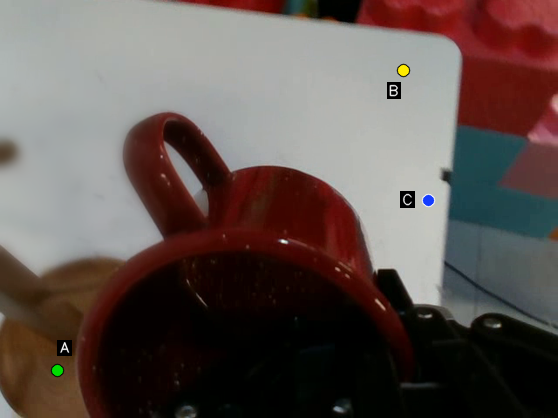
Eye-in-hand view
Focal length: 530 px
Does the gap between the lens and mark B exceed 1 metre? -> no
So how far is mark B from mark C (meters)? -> 0.172 metres
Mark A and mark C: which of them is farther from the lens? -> mark C
